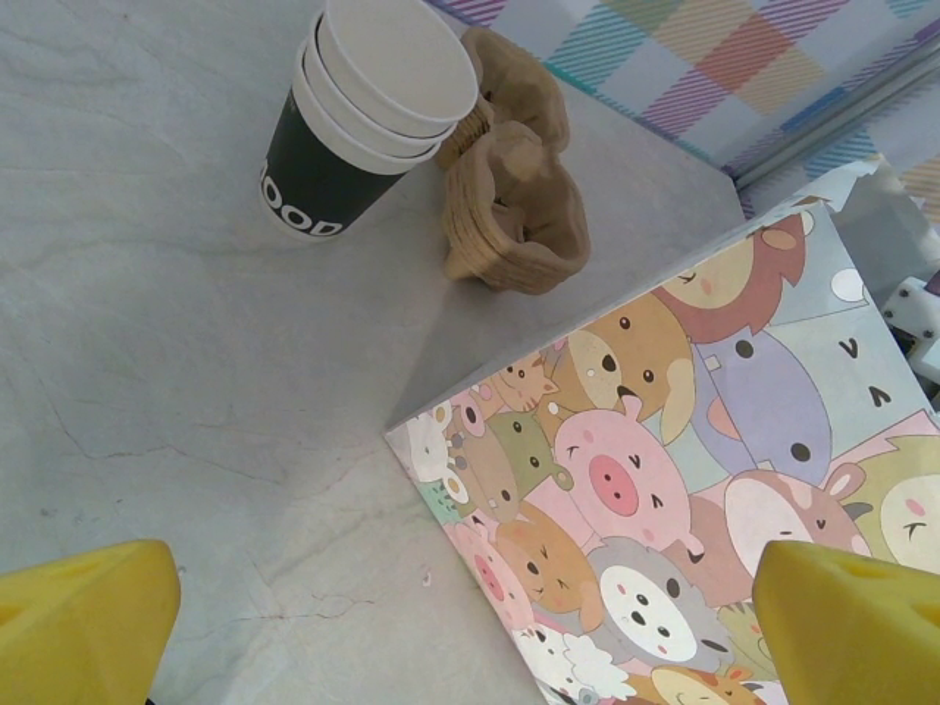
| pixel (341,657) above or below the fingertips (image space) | below |
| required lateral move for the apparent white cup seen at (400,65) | left |
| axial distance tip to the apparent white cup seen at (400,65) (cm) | 25 |
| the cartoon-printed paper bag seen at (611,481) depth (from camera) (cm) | 23 |
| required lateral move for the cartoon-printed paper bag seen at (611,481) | right |
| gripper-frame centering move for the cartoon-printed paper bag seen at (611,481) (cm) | 6 to the right; 8 down |
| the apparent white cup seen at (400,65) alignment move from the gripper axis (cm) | 3 to the left; 8 up |
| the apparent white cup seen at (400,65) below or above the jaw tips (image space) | above |
